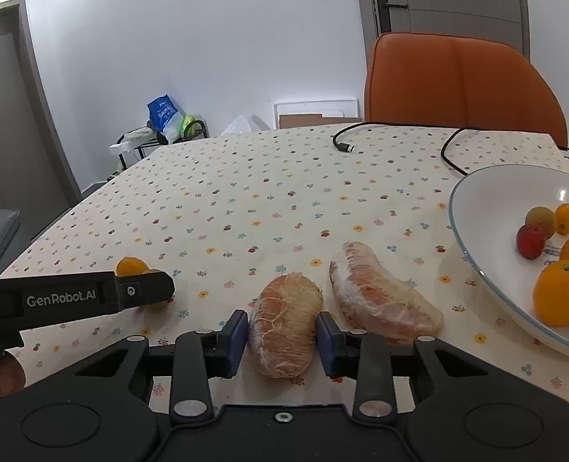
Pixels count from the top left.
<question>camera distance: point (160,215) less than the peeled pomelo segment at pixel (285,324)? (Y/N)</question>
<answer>N</answer>
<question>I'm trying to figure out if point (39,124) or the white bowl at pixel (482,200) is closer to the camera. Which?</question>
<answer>the white bowl at pixel (482,200)</answer>
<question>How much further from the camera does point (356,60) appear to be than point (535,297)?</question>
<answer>1312 mm</answer>
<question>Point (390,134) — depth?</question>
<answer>422 mm</answer>
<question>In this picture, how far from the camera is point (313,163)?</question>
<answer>369 mm</answer>
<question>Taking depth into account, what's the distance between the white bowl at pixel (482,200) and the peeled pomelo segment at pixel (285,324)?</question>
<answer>184 mm</answer>
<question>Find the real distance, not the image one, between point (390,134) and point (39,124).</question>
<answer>2808 mm</answer>
